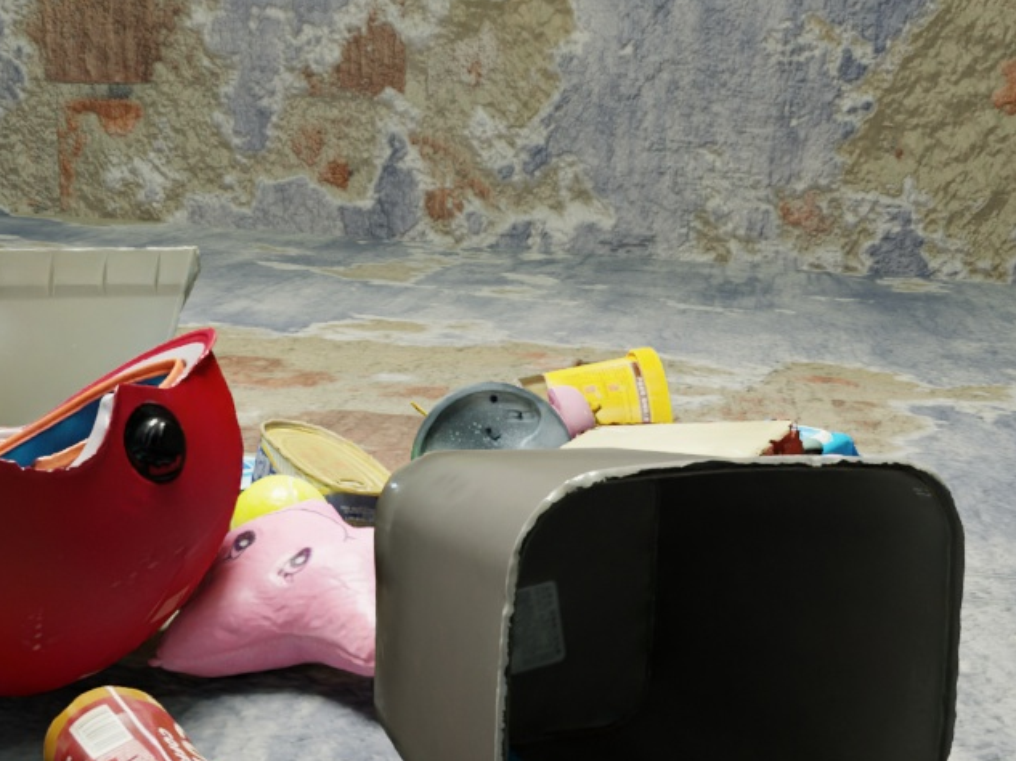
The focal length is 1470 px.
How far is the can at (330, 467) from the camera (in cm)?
105.7
